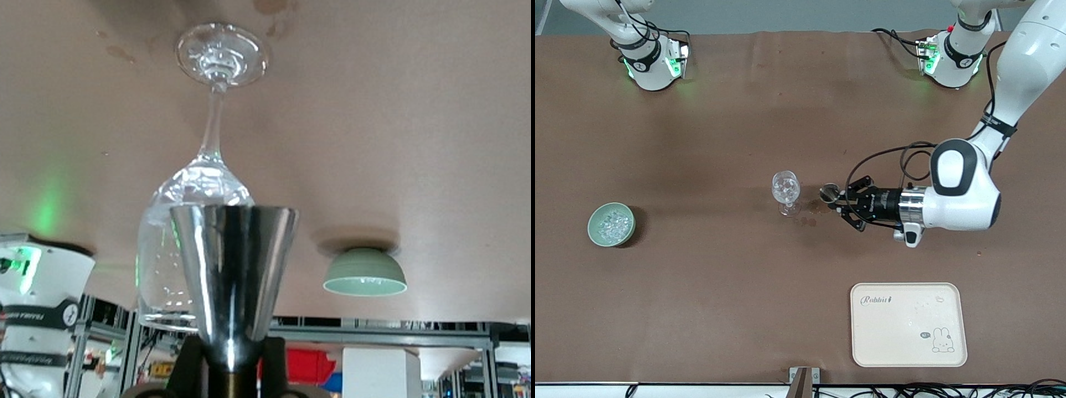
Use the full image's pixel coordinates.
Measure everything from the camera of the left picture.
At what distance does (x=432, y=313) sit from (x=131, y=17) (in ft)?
3.88

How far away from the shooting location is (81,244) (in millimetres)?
871

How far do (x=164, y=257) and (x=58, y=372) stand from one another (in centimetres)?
67.8

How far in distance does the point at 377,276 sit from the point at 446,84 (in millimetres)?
416

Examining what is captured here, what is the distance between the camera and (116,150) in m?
0.51

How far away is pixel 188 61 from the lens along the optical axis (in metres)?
0.36

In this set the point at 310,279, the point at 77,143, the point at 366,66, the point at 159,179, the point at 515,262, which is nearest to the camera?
the point at 366,66

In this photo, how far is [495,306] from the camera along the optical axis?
113.0 cm

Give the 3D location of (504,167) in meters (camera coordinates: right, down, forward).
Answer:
(0.245, -0.032, 0.492)

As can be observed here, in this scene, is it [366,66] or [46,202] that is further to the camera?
[46,202]

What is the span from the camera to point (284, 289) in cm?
111.5

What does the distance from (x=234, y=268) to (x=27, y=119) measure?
0.41 meters

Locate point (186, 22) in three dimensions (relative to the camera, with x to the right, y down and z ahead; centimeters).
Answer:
(-5.4, -12.0, 32.7)

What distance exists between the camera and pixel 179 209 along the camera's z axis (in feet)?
0.44

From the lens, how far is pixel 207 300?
133 mm

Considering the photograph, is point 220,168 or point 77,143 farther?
point 77,143

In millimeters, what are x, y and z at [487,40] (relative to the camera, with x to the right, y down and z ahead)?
(151, -107, 324)

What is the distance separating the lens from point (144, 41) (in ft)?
1.14

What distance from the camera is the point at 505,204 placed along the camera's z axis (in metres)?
0.58

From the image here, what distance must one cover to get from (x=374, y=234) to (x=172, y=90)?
0.41 meters

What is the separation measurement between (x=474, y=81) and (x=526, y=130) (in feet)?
0.32

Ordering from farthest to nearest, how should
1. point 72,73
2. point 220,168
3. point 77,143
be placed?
1. point 77,143
2. point 72,73
3. point 220,168

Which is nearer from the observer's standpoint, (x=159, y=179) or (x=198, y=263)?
(x=198, y=263)
